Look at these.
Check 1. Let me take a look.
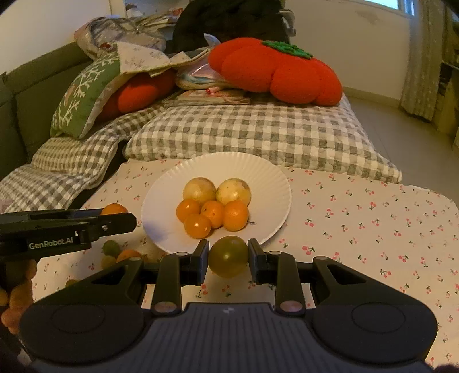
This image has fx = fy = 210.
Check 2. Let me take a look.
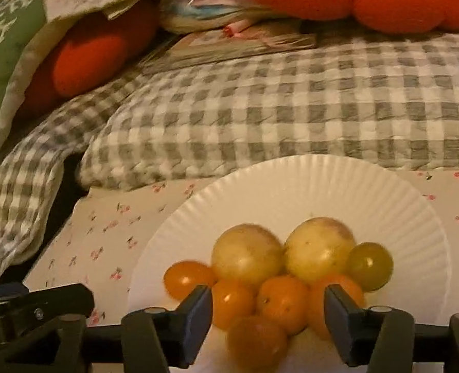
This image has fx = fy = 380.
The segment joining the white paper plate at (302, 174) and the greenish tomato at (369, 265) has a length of eleven centimetres.
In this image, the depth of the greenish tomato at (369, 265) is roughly twenty-one centimetres.
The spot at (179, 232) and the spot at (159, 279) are four centimetres apart.
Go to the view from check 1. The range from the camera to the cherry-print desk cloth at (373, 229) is twenty-seven centimetres.
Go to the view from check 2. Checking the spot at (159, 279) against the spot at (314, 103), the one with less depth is the spot at (159, 279).
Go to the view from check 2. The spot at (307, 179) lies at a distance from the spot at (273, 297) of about eleven centimetres.
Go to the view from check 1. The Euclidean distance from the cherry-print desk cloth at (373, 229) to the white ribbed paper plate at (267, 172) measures nineteen centimetres.
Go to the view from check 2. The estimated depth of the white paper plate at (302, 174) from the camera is thirty centimetres.
